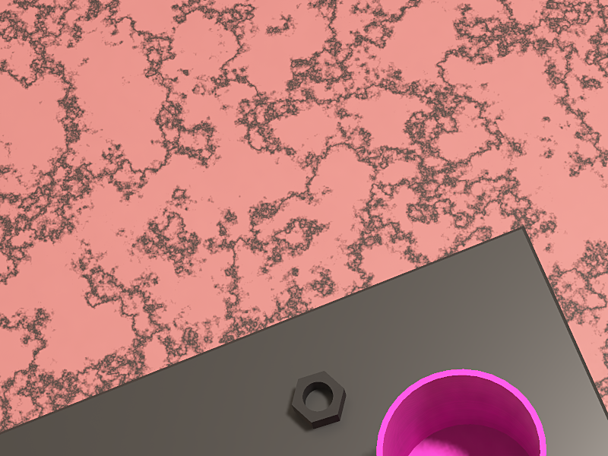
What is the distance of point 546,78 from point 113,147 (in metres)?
0.448

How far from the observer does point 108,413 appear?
1197 mm

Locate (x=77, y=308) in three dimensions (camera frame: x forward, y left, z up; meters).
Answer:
(2.180, 0.227, -0.080)

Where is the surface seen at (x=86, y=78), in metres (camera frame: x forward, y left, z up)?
(2.269, 0.227, 0.156)

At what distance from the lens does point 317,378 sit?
1.176 metres

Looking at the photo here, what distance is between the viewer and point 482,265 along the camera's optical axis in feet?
3.946

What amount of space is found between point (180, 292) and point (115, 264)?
0.075m

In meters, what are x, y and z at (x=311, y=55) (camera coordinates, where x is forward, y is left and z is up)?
(2.250, -0.008, 0.178)

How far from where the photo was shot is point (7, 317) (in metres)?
2.185

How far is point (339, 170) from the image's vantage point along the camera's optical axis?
86.66 inches

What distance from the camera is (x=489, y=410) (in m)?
1.135

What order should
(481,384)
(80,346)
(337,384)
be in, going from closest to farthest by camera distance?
(481,384)
(337,384)
(80,346)

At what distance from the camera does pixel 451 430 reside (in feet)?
3.831

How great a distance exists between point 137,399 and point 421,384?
18.9 centimetres

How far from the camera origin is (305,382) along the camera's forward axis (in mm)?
1176

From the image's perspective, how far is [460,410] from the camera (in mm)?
1141

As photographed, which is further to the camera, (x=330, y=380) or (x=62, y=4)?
(x=62, y=4)

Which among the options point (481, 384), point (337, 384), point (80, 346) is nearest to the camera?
point (481, 384)

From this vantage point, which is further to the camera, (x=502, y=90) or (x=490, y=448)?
(x=502, y=90)

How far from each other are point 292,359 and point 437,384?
0.415ft

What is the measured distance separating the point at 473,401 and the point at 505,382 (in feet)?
0.165

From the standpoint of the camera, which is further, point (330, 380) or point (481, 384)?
point (330, 380)

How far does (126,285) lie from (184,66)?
0.803ft
